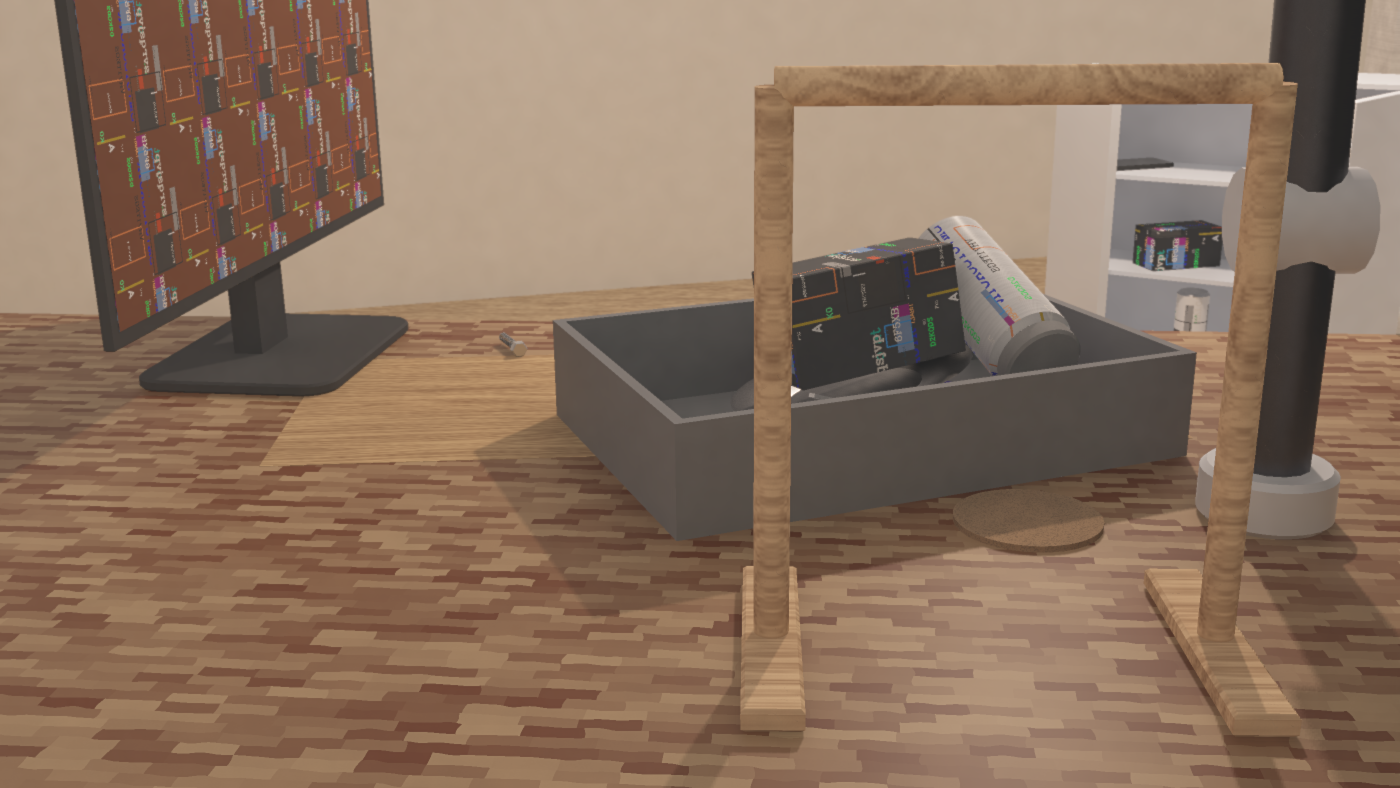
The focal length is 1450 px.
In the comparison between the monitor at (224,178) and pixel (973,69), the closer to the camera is pixel (973,69).
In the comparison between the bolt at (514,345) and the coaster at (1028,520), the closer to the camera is the coaster.
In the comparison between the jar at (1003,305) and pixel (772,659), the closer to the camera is pixel (772,659).
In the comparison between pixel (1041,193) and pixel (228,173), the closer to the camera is pixel (228,173).
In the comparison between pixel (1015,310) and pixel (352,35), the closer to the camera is pixel (1015,310).
